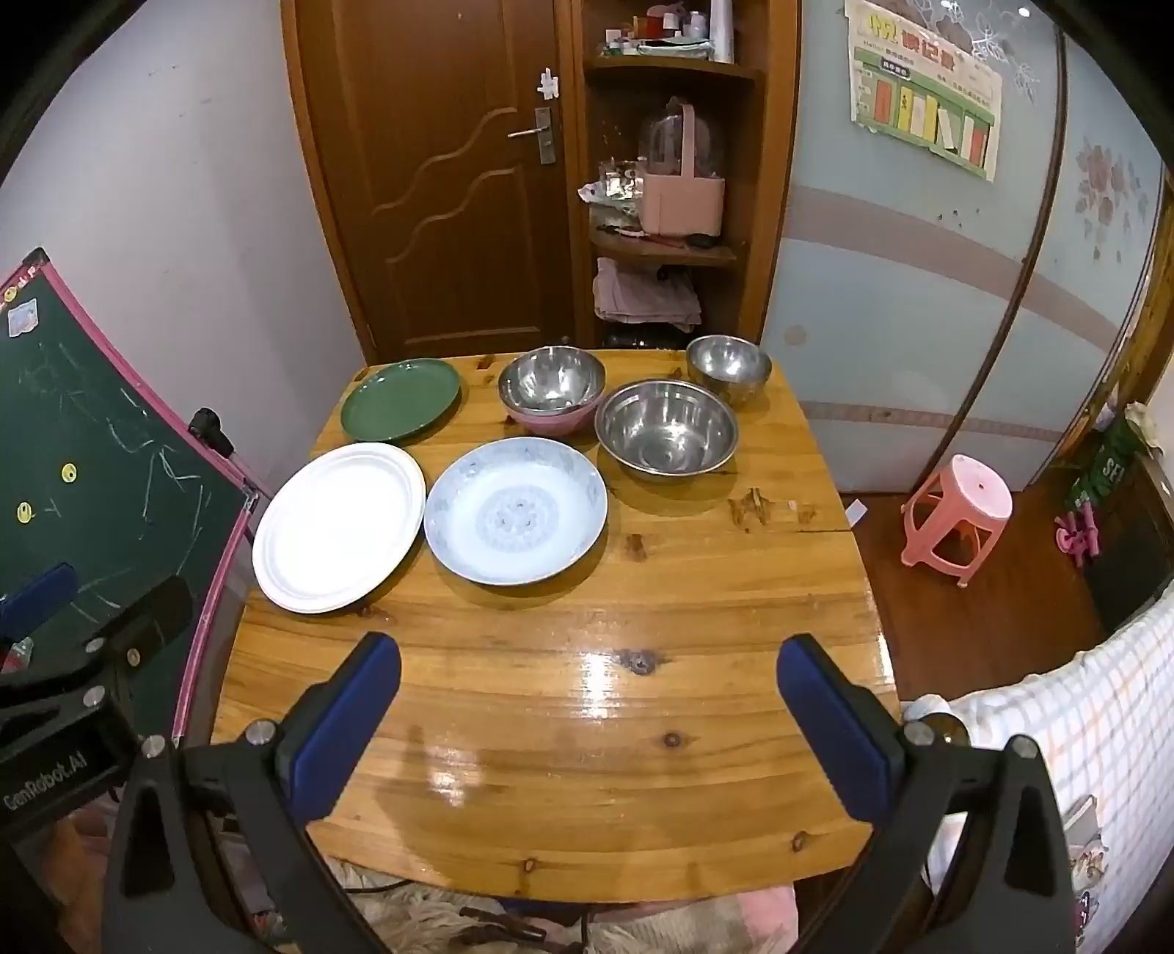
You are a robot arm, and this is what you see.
[request] Sorting the image centre and the dark green bowl near (401,398) by x descending, which comes first, the object or the centre?
[a] the centre
[b] the object
[reply] [a] the centre
[request] If the dark green bowl near (401,398) were slid straight up to the top edge of the photo, would it still be in the right half?
[a] yes
[b] no
[reply] [b] no
